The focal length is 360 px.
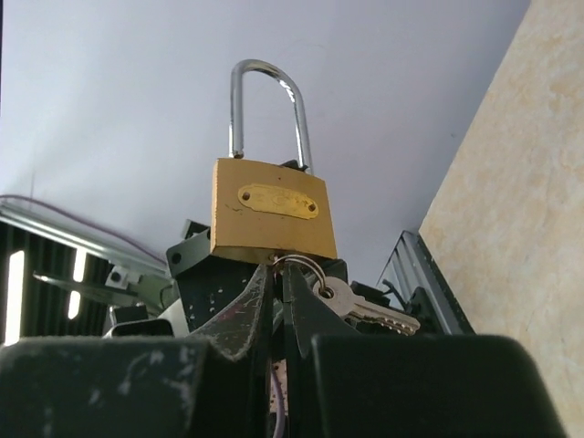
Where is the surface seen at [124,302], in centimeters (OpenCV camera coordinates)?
(-36.9, 17.8, 78.4)

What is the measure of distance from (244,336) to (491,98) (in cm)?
61.6

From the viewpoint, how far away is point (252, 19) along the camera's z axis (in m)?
0.644

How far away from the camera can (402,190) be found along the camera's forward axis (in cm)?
72.1

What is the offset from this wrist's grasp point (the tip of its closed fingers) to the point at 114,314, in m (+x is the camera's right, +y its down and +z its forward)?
(-0.116, 0.042, 0.090)

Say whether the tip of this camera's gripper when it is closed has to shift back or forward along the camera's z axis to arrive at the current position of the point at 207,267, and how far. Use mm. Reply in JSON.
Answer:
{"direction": "forward", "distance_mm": 96}

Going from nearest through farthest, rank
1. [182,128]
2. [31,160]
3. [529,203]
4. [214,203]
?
[214,203], [529,203], [182,128], [31,160]

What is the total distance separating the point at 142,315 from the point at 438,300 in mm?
403

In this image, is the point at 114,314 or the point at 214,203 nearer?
the point at 214,203

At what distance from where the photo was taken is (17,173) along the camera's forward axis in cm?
80.8

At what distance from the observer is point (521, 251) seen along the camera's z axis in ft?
1.175

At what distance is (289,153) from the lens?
72.0cm

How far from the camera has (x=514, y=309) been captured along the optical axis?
33.9 centimetres

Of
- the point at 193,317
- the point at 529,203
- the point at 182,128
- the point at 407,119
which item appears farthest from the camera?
the point at 182,128

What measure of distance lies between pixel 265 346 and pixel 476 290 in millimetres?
416

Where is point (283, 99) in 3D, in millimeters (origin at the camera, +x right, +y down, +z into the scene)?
(-16, -234, 684)

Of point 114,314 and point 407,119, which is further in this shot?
point 407,119

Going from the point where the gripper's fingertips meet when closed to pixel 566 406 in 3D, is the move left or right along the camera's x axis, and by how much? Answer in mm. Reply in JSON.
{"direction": "right", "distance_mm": 200}

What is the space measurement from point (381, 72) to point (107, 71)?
53.4cm

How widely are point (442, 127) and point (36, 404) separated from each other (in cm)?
73.3

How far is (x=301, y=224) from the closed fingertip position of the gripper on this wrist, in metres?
0.023

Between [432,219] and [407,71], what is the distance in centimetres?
27.1

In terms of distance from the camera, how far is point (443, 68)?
0.634 m

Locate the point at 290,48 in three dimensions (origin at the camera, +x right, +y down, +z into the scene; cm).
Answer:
(-0.2, -31.9, 65.5)

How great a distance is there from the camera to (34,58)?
2.327ft

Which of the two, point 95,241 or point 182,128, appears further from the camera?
point 95,241

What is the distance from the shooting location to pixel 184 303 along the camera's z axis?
23.9 cm
